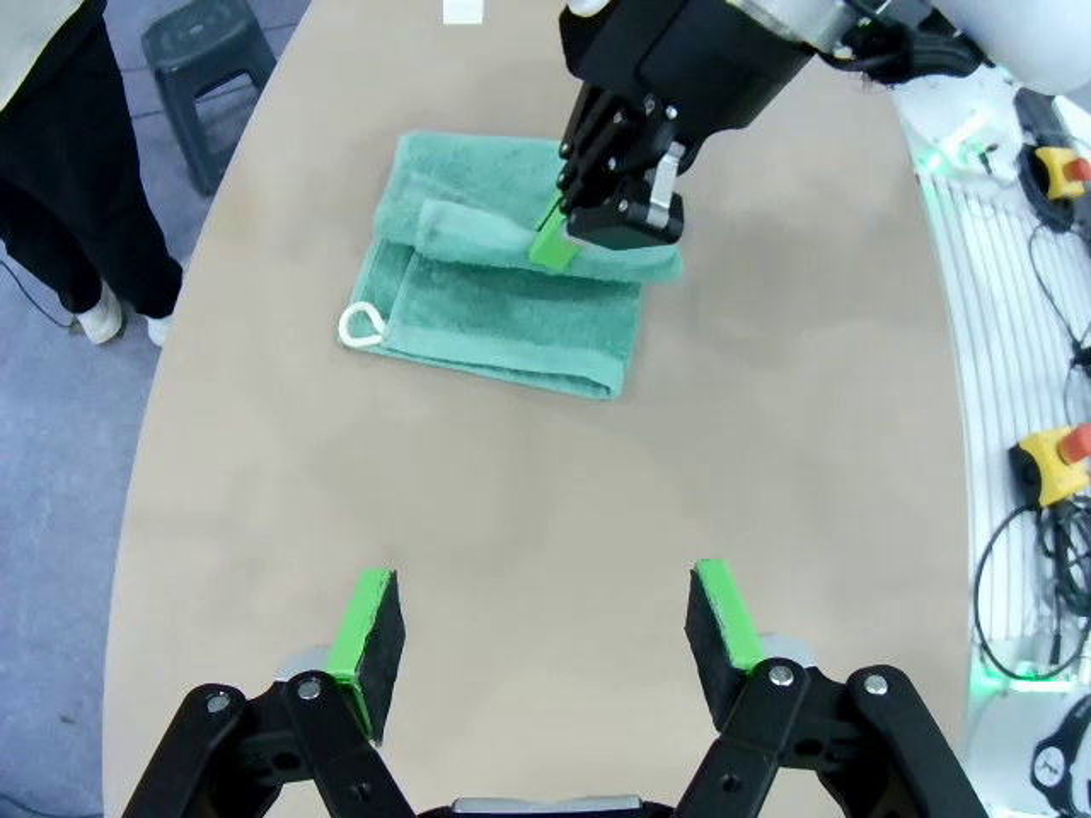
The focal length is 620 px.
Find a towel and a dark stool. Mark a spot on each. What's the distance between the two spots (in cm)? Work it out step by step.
Towel: pixel (495, 309), depth ≈ 38.8 cm
Dark stool: pixel (205, 43), depth ≈ 103.3 cm
Difference in the image plane ≈ 103.9 cm
Depth difference = 103.3 - 38.8 = 64.5 cm
Total distance = sqrt(difference in the image plane^2 + depth difference^2) = sqrt(103.9^2 + 64.5^2) = 122.3 cm
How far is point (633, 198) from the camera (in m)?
0.225
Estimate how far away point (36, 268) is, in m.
0.936
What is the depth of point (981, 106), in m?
0.582
